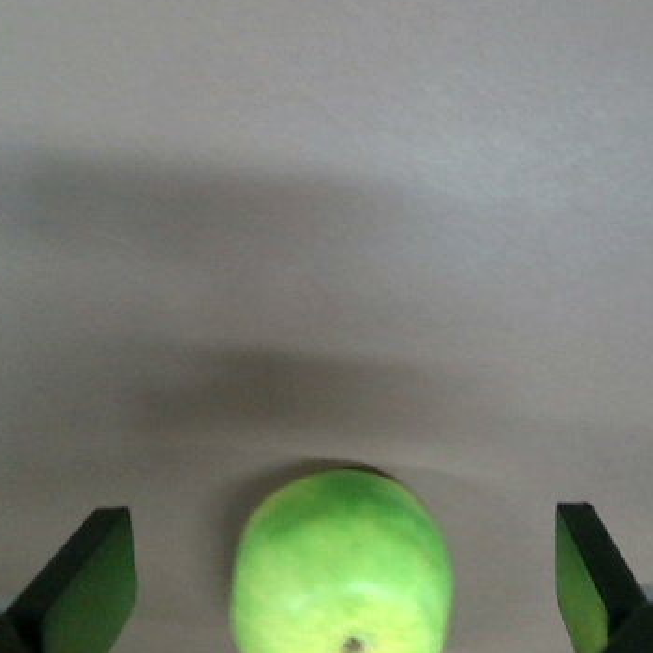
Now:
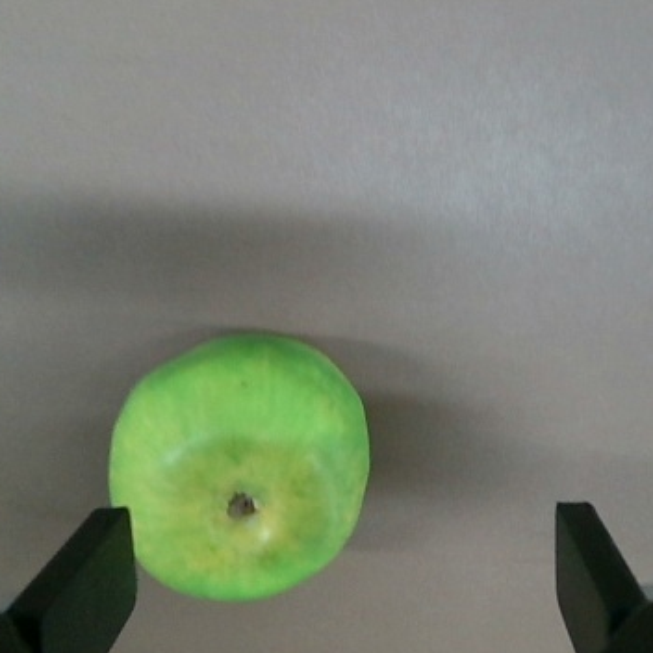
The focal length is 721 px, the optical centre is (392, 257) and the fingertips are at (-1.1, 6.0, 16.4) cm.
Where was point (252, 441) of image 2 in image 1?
[365, 596]
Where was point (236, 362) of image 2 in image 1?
[344, 521]
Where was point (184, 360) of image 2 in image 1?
[294, 507]
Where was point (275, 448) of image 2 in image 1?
[383, 601]
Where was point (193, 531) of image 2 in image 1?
out of view
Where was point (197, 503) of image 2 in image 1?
[316, 647]
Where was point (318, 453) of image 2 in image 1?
[417, 603]
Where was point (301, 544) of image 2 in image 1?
out of view
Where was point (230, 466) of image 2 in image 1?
[345, 617]
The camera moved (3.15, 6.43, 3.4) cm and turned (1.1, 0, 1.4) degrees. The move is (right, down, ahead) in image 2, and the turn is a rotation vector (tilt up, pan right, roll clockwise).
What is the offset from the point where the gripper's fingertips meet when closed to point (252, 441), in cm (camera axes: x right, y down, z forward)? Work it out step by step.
Match in image 1: (365, 596)
Lens distortion: small
Without the rotation = (365, 596) rotated by (-1.1, 0, -1.4) degrees = (373, 614)
Shift in y = 614 - 441 = 173 px
Pixels from centre = 614 - 257 = 357 px
Depth = (focal length * move down - pixels from centre * move ahead) / shift = (721 * 6.43 - 357 * 3.4) / 173 = (4636.03 - 1213.8) / 173 = 3422.23 / 173 = 19.8 cm
Right of the camera = (x - centre x) * depth / focal length = (252 - 392) * 19.8 / 721 = -3.8 cm
Down from the camera = (y - centre y) * depth / focal length = (441 - 257) * 19.8 / 721 = 5.1 cm
Offset = (right, down, depth) - fingertips = (-3.8, 5.1, 19.8) - (-1.1, 6.0, 16.4) = (-2.7, -0.9, 3.4) cm
Would closing now pinch that exact spot? no
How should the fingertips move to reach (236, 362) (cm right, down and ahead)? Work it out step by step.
Match in image 1: (344, 521)
Lens distortion: small
Without the rotation = (344, 521) rotated by (-1.1, 0, -1.4) degrees = (350, 538)
Shift in y = 538 - 362 = 176 px
Pixels from centre = 538 - 257 = 281 px
Depth = (focal length * move down - pixels from centre * move ahead) / shift = (721 * 6.43 - 281 * 3.4) / 176 = (4636.03 - 955.4) / 176 = 3680.63 / 176 = 20.9 cm
Right of the camera = (x - centre x) * depth / focal length = (236 - 392) * 20.9 / 721 = -4.5 cm
Down from the camera = (y - centre y) * depth / focal length = (362 - 257) * 20.9 / 721 = 3.0 cm
Offset = (right, down, depth) - fingertips = (-4.5, 3.0, 20.9) - (-1.1, 6.0, 16.4) = (-3.4, -3.0, 4.5) cm
Would closing now pinch that exact spot? no
